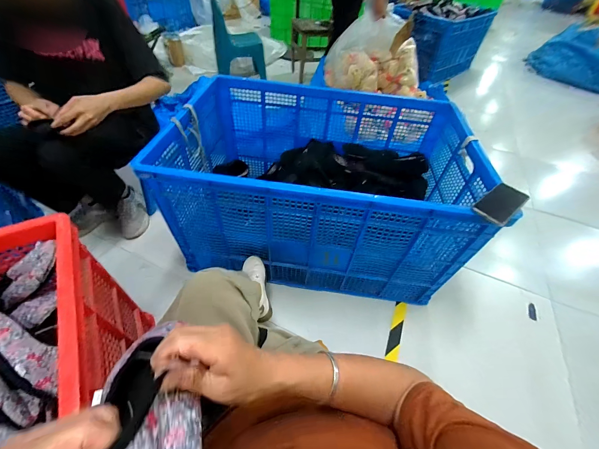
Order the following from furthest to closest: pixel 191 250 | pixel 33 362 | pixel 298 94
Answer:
1. pixel 298 94
2. pixel 191 250
3. pixel 33 362

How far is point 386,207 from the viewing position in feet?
2.328

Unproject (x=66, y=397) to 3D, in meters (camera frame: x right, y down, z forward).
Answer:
(-0.317, 0.236, 0.354)

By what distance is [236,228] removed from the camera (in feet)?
2.794

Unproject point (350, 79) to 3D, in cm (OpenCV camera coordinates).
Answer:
(34.1, -95.9, 172.0)

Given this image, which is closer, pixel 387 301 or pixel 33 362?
pixel 33 362

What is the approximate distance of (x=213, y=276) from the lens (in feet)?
1.457

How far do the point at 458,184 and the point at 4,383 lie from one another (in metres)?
1.326

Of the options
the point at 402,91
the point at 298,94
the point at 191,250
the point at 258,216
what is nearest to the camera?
the point at 258,216

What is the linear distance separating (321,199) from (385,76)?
1843 millimetres

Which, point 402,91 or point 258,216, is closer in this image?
point 258,216

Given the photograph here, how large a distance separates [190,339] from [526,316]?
142.3cm

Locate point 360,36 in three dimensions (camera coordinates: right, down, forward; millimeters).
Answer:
(446, -1366, 1886)

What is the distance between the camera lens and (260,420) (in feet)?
1.046

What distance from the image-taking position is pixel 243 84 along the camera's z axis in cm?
115.9

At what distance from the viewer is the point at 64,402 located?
350 millimetres

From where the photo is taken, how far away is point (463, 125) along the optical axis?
100.7 cm

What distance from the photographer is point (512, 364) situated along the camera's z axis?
111.7 cm

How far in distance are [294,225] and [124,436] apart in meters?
0.675

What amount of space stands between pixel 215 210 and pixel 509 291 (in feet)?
4.230

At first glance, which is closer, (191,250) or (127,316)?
(127,316)

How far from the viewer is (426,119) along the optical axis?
3.982ft

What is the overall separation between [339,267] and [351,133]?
0.699 meters
